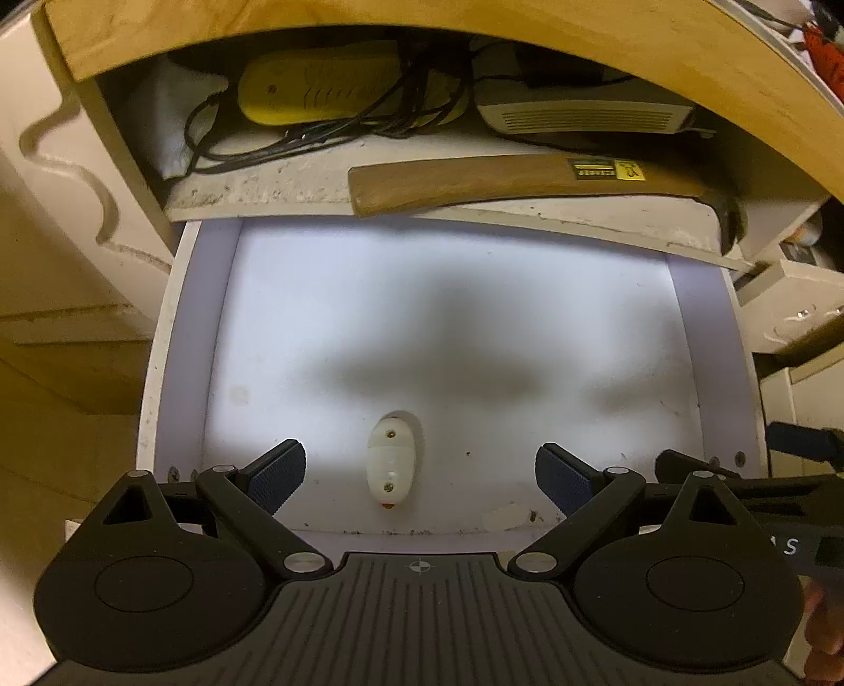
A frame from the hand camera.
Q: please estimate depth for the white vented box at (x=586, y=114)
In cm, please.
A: 21.7 cm or so.
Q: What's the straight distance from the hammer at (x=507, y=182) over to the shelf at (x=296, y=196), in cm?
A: They're about 12.6 cm apart.
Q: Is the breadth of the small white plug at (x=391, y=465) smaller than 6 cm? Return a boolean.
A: True
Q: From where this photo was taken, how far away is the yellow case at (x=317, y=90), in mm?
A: The yellow case at (x=317, y=90) sits about 191 mm away.
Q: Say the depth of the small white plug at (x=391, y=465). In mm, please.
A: About 237 mm from the camera.
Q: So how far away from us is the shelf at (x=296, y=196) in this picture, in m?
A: Roughly 0.217 m from the viewpoint.
